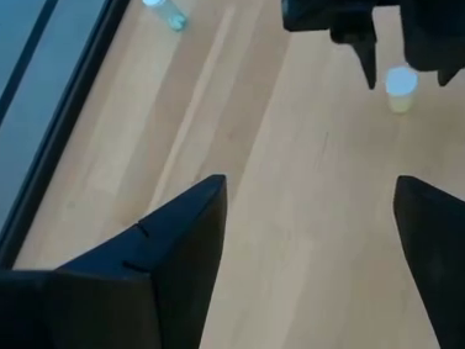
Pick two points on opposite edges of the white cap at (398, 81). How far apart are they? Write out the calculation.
Physical size ≈ 2.6 cm
Edge pixels: (386, 81), (417, 81)
Size in pixels = 417 - 386 = 31 px
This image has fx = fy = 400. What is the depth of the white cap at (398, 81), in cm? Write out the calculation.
Distance = focal length × physical size / size in pixels = 400 × 2.6 / 31 = 33.5 cm
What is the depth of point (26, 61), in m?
1.796
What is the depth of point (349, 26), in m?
0.258
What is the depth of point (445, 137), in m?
0.381
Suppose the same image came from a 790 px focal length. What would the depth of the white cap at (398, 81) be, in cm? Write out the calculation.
Distance = focal length × physical size / size in pixels = 790 × 2.6 / 31 = 66.3 cm
